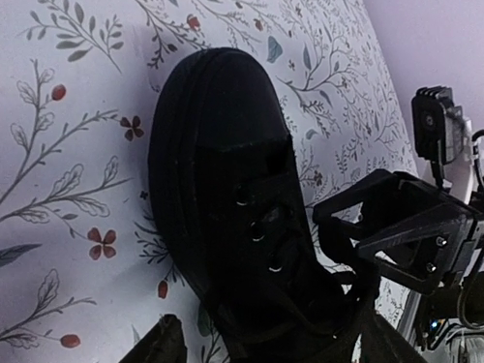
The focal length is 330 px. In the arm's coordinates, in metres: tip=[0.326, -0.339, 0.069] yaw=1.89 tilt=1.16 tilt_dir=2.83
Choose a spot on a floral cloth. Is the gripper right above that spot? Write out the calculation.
Floral cloth: pixel (79, 23)
Spot straight below the gripper: (154, 314)
Error right in the image ≈ -0.065 m
Error up in the image ≈ 0.120 m
Image right, in the arm's axes = (cos(yaw), sin(yaw)) = (cos(1.89), sin(1.89)) = (-0.314, 0.949)
Image up, in the arm's axes = (-sin(yaw), cos(yaw)) = (-0.949, -0.314)
Move = error right × image right + error up × image up = -0.065 × (-0.314, 0.949) + 0.120 × (-0.949, -0.314) = (-0.093, -0.099) m
New position = tip + move = (0.326, -0.339) + (-0.093, -0.099) = (0.233, -0.438) m
Length of the move = √((-0.093)² + (-0.099)²) = 0.136 m
Lined up (within 0.02 m)? 0.136 ≥ 0.02, so no
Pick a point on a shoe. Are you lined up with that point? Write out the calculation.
Shoe: pixel (228, 207)
Spot straight below the gripper: (154, 314)
Error right in the image ≈ 0.006 m
Error up in the image ≈ 0.046 m
Image right, in the arm's axes = (cos(yaw), sin(yaw)) = (cos(1.89), sin(1.89)) = (-0.314, 0.949)
Image up, in the arm's axes = (-sin(yaw), cos(yaw)) = (-0.949, -0.314)
Move = error right × image right + error up × image up = 0.006 × (-0.314, 0.949) + 0.046 × (-0.949, -0.314) = (-0.046, -0.009) m
New position = tip + move = (0.326, -0.339) + (-0.046, -0.009) = (0.280, -0.348) m
Length of the move = √((-0.046)² + (-0.009)²) = 0.047 m
Lined up (within 0.02 m)? 0.047 ≥ 0.02, so no
